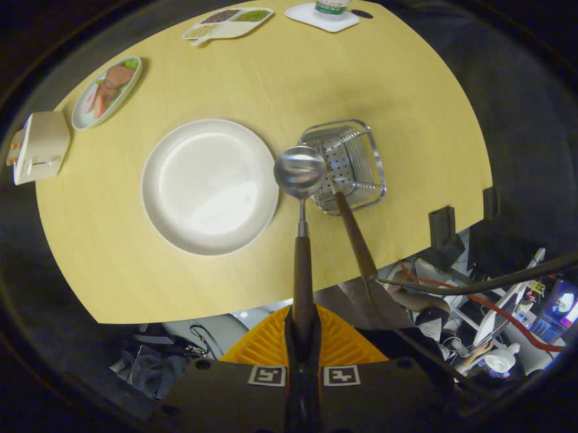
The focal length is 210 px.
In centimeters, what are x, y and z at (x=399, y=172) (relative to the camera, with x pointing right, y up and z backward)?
(17.4, 8.5, -30.2)

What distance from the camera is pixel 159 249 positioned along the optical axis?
31.2 cm

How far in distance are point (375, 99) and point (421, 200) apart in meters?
0.212

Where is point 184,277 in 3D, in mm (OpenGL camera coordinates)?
(-186, -118, -325)

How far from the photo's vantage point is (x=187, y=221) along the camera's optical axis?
0.977 ft

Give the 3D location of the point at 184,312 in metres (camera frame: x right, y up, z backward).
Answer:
(-0.214, -0.212, -0.343)

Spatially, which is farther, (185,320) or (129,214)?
(185,320)

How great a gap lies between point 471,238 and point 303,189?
5.380 ft

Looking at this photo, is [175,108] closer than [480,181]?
Yes

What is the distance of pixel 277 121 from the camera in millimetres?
283

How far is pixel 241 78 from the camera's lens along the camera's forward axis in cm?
26.3

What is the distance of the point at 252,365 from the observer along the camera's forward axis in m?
0.063

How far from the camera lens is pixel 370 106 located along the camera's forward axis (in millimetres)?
282

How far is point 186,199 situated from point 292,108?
0.724 ft

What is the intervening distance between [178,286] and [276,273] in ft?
0.617

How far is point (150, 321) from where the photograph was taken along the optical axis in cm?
35.2

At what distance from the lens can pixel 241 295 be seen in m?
0.334

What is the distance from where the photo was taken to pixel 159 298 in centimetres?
33.5

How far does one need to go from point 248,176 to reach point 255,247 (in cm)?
12.3

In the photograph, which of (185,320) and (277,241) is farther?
(185,320)

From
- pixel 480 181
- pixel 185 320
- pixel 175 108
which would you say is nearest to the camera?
pixel 175 108

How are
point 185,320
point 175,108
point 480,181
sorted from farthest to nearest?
point 185,320, point 480,181, point 175,108

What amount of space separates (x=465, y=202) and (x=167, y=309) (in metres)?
0.645
